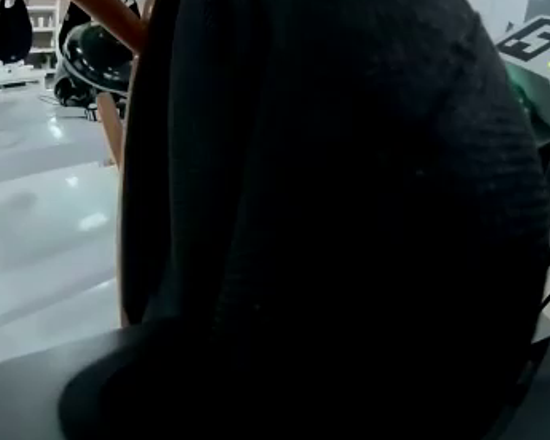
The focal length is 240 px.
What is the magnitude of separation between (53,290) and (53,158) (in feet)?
1.33

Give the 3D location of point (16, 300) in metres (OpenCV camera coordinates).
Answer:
(-0.671, 0.247, 0.411)

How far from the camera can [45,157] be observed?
322 mm

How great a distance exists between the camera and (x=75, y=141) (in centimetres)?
36.5

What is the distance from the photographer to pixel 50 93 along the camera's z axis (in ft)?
1.49

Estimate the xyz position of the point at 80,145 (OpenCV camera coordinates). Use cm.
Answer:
(-39.0, -14.6, 37.2)

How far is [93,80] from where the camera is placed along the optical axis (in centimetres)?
40.4

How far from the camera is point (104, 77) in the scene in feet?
1.37

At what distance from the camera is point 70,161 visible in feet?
1.19

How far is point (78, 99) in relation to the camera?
0.43m

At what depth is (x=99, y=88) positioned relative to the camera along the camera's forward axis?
415 mm

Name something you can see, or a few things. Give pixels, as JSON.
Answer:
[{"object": "dark fabric", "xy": [353, 185]}]
